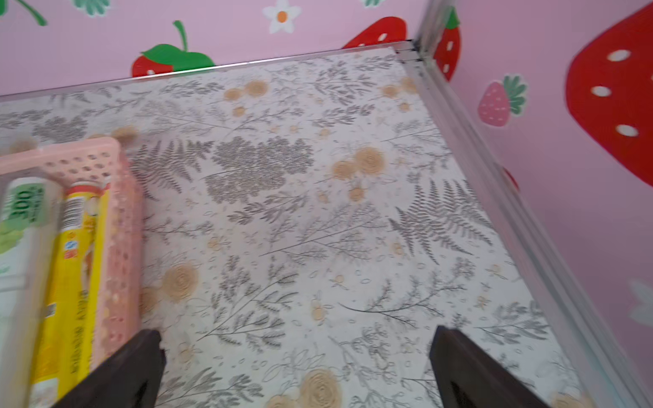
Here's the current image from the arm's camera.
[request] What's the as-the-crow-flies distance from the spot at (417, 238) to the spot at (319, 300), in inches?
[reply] Roughly 5.4 in.
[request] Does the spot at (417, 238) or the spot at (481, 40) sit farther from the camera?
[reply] The spot at (481, 40).
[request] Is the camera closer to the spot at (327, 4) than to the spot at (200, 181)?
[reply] No.
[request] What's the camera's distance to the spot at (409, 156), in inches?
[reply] Roughly 16.4 in.
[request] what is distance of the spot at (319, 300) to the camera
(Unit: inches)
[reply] Roughly 12.4 in.
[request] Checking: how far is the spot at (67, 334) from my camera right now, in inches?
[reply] Roughly 9.7 in.
